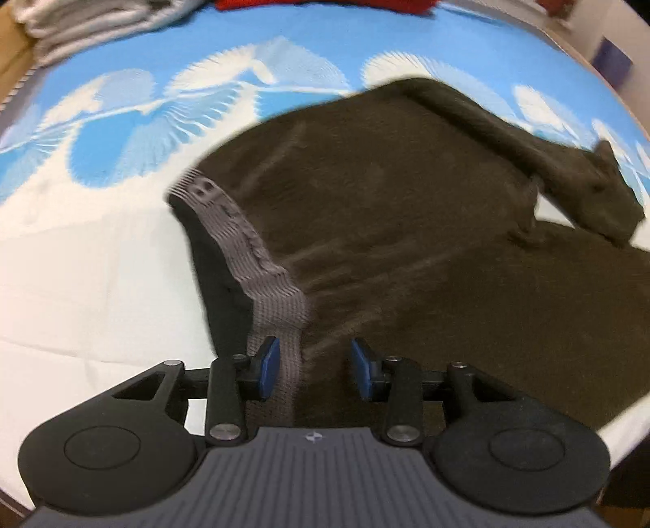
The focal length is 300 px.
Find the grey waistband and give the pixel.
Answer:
[260,260]

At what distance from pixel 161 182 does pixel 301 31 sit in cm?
43.4

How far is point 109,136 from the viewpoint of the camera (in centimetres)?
33.6

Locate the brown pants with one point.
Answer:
(406, 252)

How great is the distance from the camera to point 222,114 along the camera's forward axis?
1.162 feet

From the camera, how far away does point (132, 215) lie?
28.8 cm

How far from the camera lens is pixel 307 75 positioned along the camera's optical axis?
0.400 m

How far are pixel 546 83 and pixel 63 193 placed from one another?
1055 millimetres

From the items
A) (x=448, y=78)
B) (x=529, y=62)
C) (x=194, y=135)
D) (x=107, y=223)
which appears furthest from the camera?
(x=529, y=62)

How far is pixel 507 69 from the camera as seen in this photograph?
0.511 m

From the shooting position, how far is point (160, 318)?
249mm

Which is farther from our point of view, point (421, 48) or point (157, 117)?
point (421, 48)

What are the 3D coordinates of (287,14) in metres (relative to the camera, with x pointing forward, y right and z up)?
(0.513, -0.071, 0.587)

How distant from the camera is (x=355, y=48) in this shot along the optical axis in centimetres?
45.3

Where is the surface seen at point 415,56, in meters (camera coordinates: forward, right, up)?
(0.464, 0.186, 0.415)

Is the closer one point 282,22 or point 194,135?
point 194,135

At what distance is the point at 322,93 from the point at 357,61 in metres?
0.129

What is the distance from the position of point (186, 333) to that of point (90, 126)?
394mm

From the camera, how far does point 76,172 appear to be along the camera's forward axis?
12.19 inches

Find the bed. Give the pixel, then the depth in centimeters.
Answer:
[81,284], 25.3 centimeters
